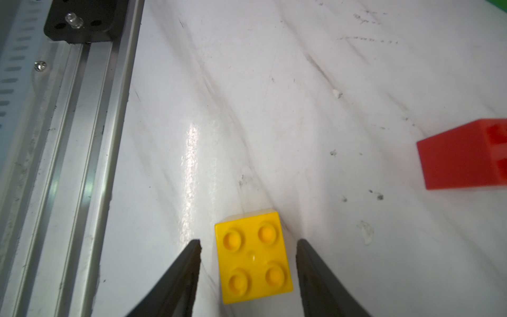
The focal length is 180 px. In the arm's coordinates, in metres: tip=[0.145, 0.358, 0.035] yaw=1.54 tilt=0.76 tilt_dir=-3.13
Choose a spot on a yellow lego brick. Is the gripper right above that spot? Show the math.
Yellow lego brick: at (254, 256)
Spot straight below the gripper: (248, 253)
Error right in the picture ~ 0.003 m
Error up in the picture ~ 0.000 m
Picture right, in the arm's axes = (cos(yaw), sin(yaw)) = (cos(1.54), sin(1.54)) = (0.031, 1.000)
Picture up, in the arm's axes = (-sin(yaw), cos(yaw)) = (-1.000, 0.031)
Move = error right * picture right + error up * picture up = 0.003 * (0.031, 1.000) + 0.000 * (-1.000, 0.031) = (0.000, 0.003) m
Target = tip + move = (0.145, 0.358) + (0.000, 0.003) = (0.145, 0.361) m
Length of the move = sqrt(0.000**2 + 0.003**2) = 0.003 m
Lined up (within 0.02 m)? 0.003 < 0.02, so yes
